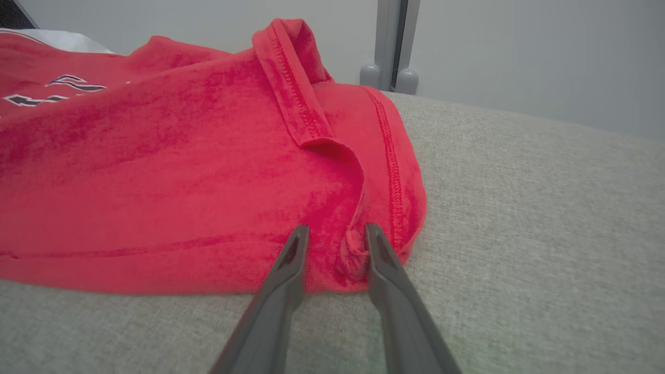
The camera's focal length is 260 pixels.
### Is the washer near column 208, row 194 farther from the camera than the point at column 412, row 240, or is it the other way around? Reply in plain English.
This photo doesn't show any washer.

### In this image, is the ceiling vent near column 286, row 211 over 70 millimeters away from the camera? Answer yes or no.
I can't tell, because I don't see any ceiling vent.

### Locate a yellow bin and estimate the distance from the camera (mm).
I can't spot any yellow bin.

